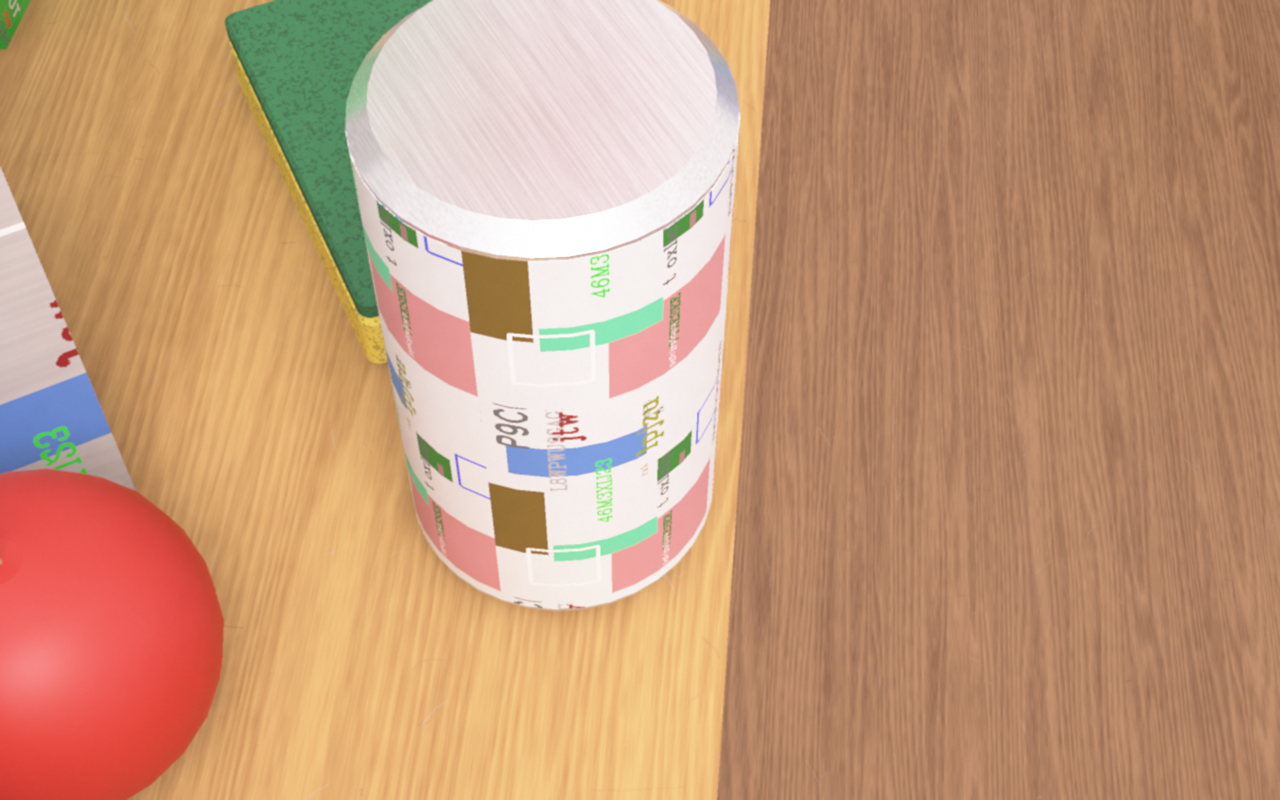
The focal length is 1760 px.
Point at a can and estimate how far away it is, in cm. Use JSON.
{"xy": [551, 282], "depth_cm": 28.1}
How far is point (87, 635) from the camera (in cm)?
30.6
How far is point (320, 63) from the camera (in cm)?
43.5
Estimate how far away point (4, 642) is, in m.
0.302
